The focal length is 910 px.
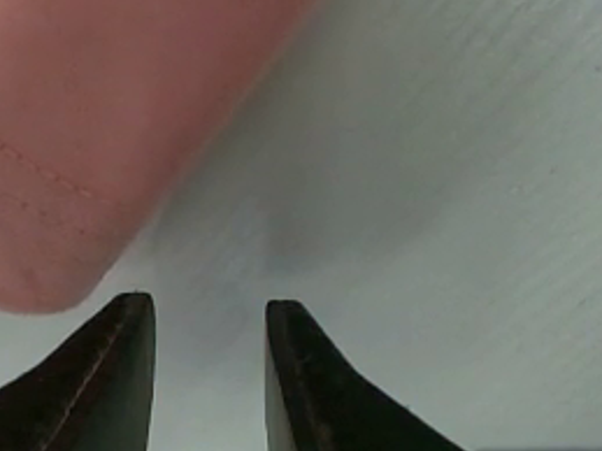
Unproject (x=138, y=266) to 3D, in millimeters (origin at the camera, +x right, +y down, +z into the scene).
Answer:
(-29, 7, 158)

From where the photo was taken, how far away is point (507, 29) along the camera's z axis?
132 millimetres

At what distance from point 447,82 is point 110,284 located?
0.225 feet

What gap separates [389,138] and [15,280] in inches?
2.80

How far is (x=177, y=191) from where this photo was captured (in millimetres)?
149

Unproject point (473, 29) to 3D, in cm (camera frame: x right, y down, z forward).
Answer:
(2.5, -2.8, 13.2)

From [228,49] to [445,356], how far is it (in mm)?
70

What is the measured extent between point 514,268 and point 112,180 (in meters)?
0.069

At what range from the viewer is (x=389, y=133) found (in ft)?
0.466

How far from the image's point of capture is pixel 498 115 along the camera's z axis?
14.0 cm

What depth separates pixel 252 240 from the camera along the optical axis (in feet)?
0.506

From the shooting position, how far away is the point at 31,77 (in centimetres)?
13.8

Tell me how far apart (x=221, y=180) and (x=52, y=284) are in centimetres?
3.9

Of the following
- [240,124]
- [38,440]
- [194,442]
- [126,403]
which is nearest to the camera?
[38,440]

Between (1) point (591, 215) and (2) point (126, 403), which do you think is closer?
(2) point (126, 403)

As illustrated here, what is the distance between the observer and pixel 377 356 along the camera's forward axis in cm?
16.8

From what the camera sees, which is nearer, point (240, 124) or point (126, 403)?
point (126, 403)

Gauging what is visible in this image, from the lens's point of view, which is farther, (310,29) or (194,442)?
(194,442)

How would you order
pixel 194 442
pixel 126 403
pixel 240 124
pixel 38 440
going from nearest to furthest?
pixel 38 440 < pixel 126 403 < pixel 240 124 < pixel 194 442

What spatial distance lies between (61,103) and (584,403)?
0.109 meters

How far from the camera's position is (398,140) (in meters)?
0.142

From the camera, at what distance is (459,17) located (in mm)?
131

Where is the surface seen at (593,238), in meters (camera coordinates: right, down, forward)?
(0.048, 0.002, 0.152)
